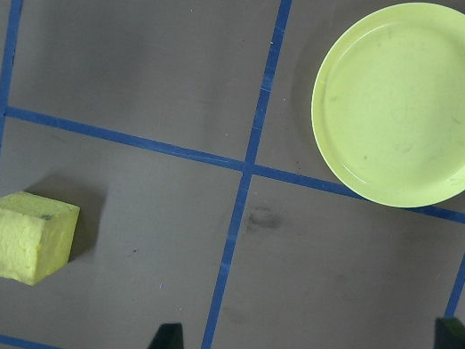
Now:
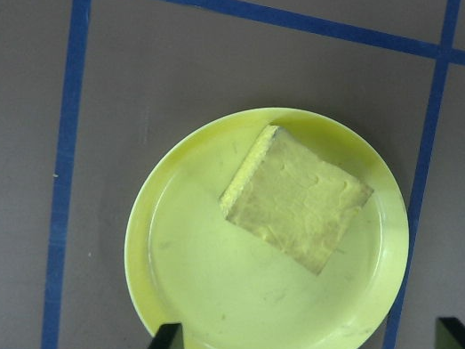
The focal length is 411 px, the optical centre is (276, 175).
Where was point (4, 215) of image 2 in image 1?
[237, 65]
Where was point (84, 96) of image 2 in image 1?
out of view
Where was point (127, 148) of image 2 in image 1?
[318, 28]
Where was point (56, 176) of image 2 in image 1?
[271, 43]
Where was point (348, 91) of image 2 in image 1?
out of view
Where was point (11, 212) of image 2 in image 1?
[241, 64]
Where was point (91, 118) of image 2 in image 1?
[298, 6]
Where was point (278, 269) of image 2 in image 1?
[409, 128]
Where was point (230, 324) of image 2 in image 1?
[369, 163]
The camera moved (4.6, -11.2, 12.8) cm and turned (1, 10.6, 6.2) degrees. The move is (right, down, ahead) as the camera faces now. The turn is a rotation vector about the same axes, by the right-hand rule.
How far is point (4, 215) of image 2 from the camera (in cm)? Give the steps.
In image 1: (237, 65)
Lens distortion: small
Corrected for the turn = (237, 65) rotated by (-1, -10.6, -6.2) degrees = (147, 78)
Disparity in x = 147 - 4 = 143 px
Pixels from centre = 147 - 276 = -129 px
Depth = (focal length * move right - pixels from centre * move ahead) / disparity = (411 * 4.6 - (-129) * 12.8) / 143 = (1890.6 - (-1651.2)) / 143 = 3541.8 / 143 = 24.8 cm
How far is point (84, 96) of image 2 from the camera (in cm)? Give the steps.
In image 1: out of view, so can't triangulate
Depth by eye: about 24.5 cm
